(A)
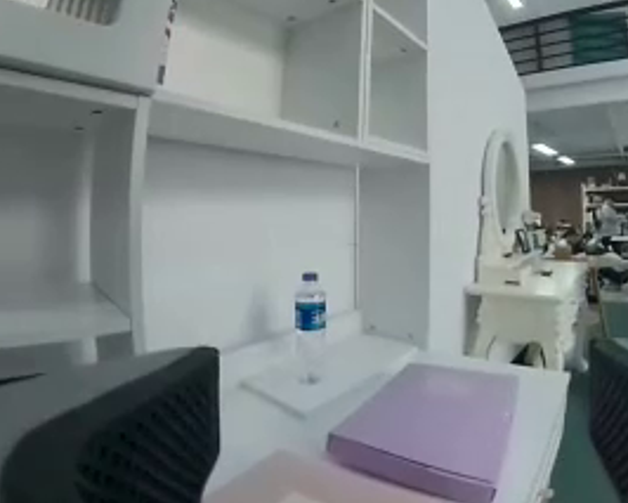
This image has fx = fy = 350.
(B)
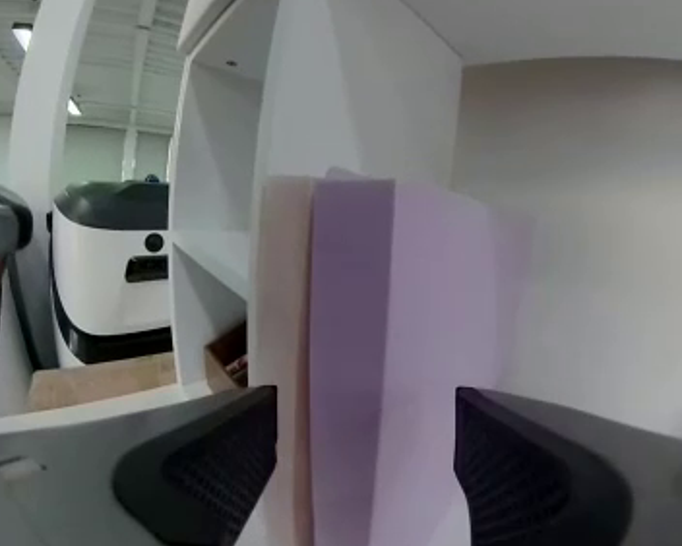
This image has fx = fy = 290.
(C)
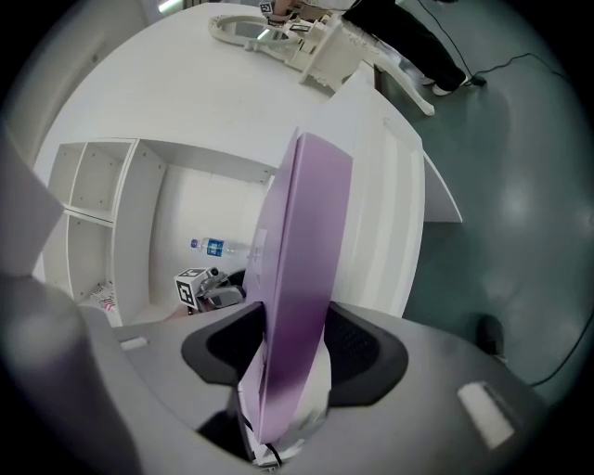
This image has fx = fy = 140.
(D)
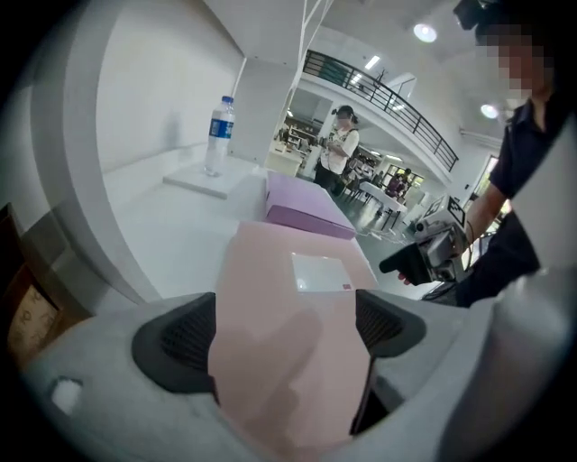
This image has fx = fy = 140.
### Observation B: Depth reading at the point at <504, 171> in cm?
Close to 31.0 centimeters.

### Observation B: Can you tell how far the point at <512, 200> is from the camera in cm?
Roughly 30.9 centimeters from the viewpoint.

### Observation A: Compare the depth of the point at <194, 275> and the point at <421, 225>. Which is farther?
My answer is the point at <421, 225>.

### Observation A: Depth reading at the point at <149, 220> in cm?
68.4 centimeters.

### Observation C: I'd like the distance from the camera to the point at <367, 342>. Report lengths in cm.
I'd say 4.9 centimeters.

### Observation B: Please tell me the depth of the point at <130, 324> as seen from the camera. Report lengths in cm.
The camera is 74.3 centimeters from the point at <130, 324>.

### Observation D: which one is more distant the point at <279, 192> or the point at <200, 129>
The point at <200, 129> is further.

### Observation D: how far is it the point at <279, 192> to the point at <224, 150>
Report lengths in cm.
I'd say 21.4 centimeters.

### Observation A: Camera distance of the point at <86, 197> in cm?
I'd say 58.4 centimeters.

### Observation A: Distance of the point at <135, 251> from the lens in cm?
40.2 centimeters from the camera.

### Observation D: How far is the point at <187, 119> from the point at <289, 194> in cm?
42.7 centimeters or so.

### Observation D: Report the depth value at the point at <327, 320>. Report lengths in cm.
I'd estimate 12.5 centimeters.

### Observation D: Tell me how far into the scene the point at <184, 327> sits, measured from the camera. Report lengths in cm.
The camera is 5.1 centimeters from the point at <184, 327>.

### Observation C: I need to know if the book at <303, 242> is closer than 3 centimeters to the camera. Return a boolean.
False

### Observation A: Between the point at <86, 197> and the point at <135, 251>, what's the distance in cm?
Somewhere around 27.6 centimeters.

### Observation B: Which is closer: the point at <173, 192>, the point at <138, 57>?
That would be the point at <173, 192>.

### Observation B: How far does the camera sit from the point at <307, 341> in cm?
It's about 13.7 centimeters away.

